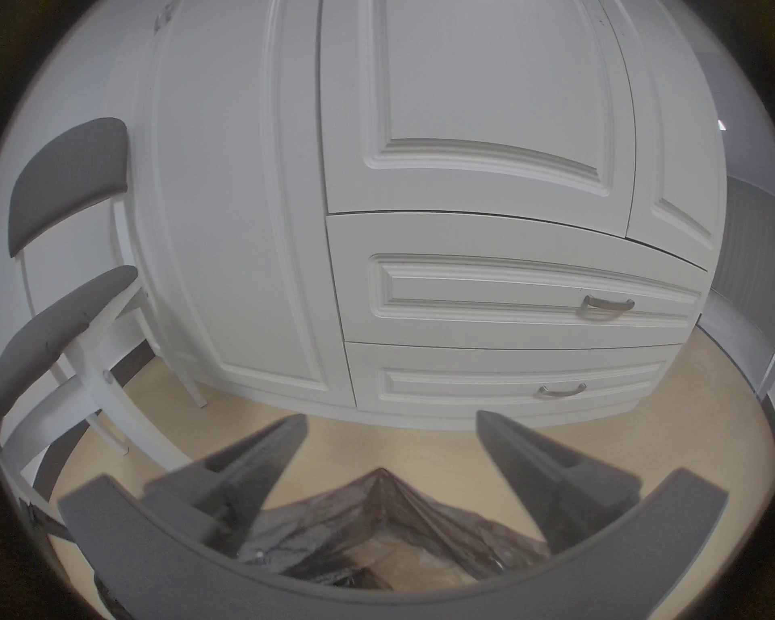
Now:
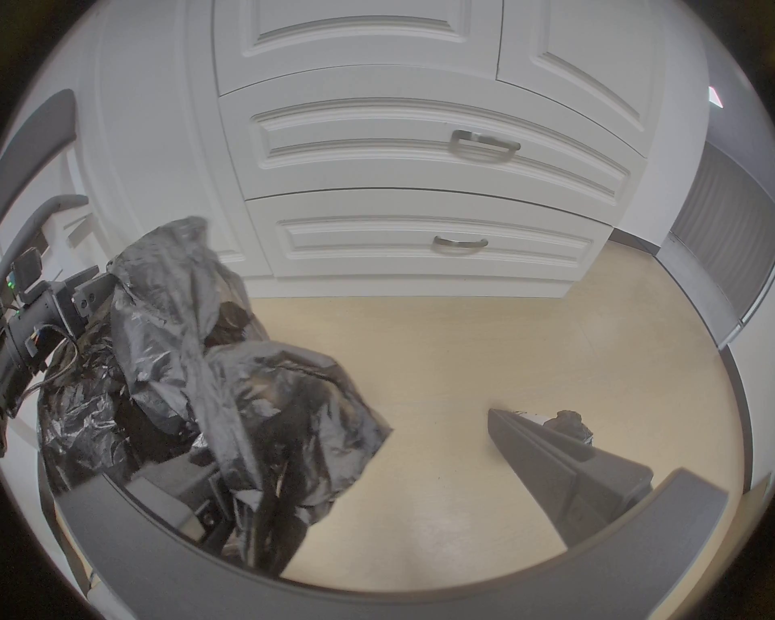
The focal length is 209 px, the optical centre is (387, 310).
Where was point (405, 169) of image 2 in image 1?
[532, 333]
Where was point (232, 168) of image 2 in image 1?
[335, 305]
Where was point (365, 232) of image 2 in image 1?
[474, 385]
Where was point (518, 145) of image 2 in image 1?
[633, 304]
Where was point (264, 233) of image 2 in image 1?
[359, 374]
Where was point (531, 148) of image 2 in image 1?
[640, 301]
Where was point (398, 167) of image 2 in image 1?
[526, 331]
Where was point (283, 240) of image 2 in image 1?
[380, 383]
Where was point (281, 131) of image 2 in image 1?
[408, 281]
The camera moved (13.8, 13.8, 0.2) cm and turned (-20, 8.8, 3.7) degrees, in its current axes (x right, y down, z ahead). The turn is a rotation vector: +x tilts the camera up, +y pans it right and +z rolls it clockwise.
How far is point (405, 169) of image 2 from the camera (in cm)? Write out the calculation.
Match in image 1: (532, 333)
Lens distortion: too large to triangulate
Depth by eye ≈ 28.3 cm
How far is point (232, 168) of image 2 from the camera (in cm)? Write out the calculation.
Match in image 1: (335, 305)
Lens distortion: too large to triangulate
Depth by eye ≈ 25.3 cm
